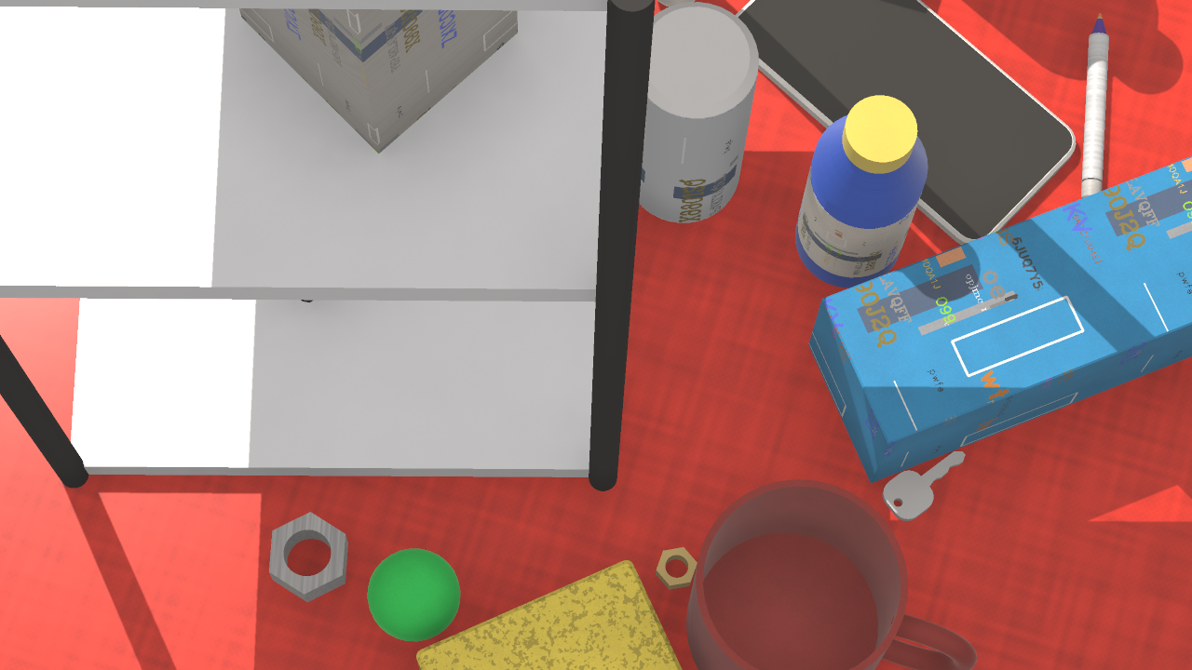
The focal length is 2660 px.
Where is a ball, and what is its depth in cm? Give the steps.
Pixel: (413, 595)
Opposite edges: (368, 595), (459, 595)
Span in the image = 459 - 368 = 91 px
True span ≈ 3.9 cm
Distance = focal length · true span / span in the image = 2660 · 3.9 / 91 = 114.0 cm
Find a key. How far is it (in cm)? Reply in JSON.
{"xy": [916, 489], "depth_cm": 119.0}
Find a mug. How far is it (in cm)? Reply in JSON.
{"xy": [808, 588], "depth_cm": 117.6}
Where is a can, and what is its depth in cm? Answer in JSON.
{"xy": [697, 111], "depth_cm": 110.6}
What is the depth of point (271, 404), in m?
1.188
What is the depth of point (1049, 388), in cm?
115.6
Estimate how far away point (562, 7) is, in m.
0.720
